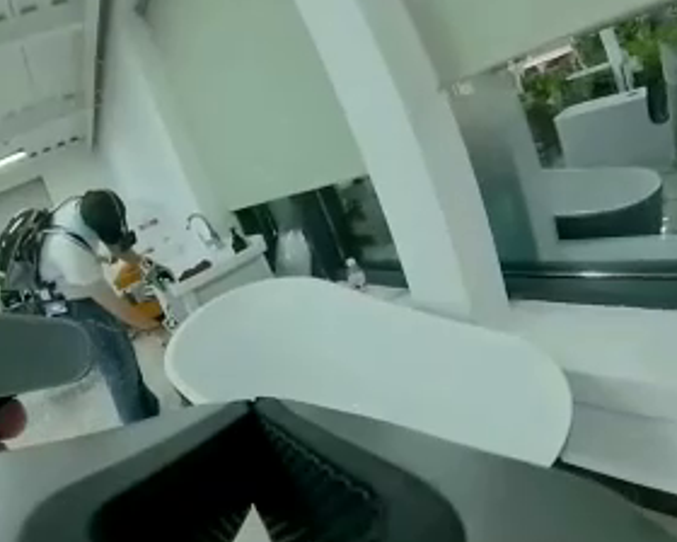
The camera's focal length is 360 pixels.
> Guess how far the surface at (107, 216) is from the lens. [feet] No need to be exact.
around 4 ft
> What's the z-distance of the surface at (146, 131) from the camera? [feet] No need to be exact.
around 8 ft
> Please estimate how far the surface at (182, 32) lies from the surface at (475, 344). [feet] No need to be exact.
around 7 ft
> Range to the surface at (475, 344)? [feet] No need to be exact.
around 3 ft
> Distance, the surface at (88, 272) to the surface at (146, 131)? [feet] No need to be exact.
around 5 ft
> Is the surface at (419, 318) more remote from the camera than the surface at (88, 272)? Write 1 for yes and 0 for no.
0
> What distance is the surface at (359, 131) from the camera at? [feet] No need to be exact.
around 3 ft
